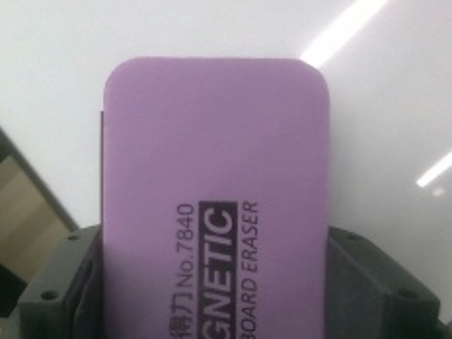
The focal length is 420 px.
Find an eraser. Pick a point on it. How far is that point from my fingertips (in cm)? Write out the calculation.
Where the fingertips would meet: at (205, 260), depth ≈ 11.4 cm
Eraser: at (217, 123), depth ≈ 9.0 cm
Forward = object depth - fingertip depth = 9.0 - 11.4 = -2.4 cm
Right of the fingertips ≈ 0.0 cm
Down from the fingertips ≈ -3.1 cm
Straight-line distance = sqrt(forward^2 + right^2 + down^2) = sqrt((-2.4)^2 + 0.0^2 + (-3.1)^2) = 3.9 cm
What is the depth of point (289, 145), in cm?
8.9
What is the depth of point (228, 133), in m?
0.090
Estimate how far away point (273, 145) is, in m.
0.089
